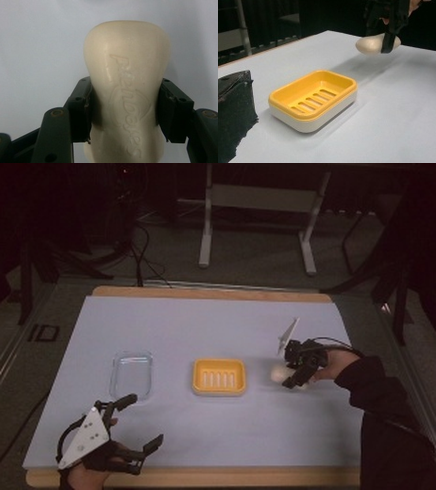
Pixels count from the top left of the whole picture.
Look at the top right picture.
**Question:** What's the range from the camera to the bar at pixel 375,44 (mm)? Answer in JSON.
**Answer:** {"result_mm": 373}

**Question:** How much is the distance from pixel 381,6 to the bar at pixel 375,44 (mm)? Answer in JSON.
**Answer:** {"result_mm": 84}

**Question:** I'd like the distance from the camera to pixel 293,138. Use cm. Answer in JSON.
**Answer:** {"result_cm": 28.0}

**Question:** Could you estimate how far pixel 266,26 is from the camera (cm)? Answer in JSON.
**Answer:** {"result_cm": 239.2}

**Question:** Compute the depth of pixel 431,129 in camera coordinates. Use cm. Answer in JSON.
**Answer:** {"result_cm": 28.6}

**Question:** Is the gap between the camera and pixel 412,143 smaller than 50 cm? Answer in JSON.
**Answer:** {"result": true}

